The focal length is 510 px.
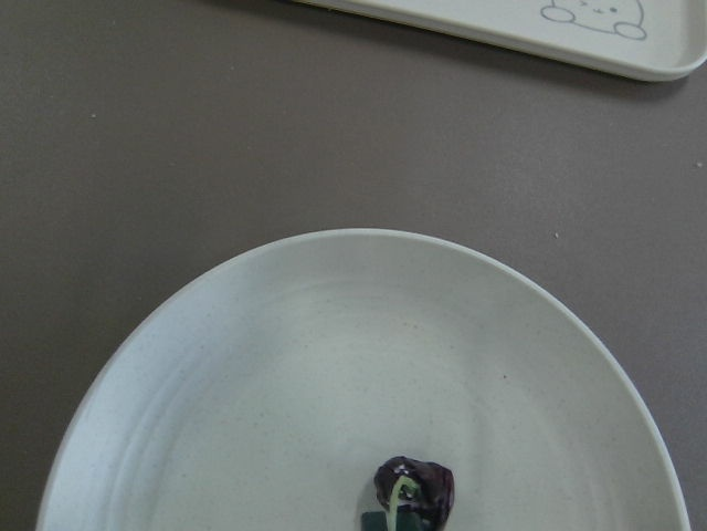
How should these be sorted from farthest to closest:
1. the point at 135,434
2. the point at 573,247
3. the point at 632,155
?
the point at 632,155 → the point at 573,247 → the point at 135,434

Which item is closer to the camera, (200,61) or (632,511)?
(632,511)

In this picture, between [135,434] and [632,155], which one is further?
[632,155]

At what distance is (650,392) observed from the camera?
206mm

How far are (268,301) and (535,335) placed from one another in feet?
0.333

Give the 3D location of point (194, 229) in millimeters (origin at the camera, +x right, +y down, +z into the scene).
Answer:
(-70, -17, 225)

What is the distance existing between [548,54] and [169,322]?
0.232 meters

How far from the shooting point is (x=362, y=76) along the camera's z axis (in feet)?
0.871

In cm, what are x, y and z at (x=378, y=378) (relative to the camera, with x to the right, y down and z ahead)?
(0.9, 4.3, 19.9)

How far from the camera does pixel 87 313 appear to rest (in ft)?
0.681

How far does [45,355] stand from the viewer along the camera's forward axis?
0.657ft

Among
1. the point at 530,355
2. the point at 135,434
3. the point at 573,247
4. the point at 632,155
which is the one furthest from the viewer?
the point at 632,155

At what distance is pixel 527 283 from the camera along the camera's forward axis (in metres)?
0.189

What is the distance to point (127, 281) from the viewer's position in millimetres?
214

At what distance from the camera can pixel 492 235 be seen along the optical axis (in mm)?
232

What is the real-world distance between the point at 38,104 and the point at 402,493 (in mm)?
242

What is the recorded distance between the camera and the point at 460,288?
0.199m

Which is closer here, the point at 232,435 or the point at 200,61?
the point at 232,435

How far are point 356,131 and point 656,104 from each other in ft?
0.521

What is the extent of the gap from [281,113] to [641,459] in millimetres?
210

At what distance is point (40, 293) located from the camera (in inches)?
8.27

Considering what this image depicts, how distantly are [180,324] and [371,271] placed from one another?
0.073 meters

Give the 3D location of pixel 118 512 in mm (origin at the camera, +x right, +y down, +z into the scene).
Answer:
(-77, 80, 169)
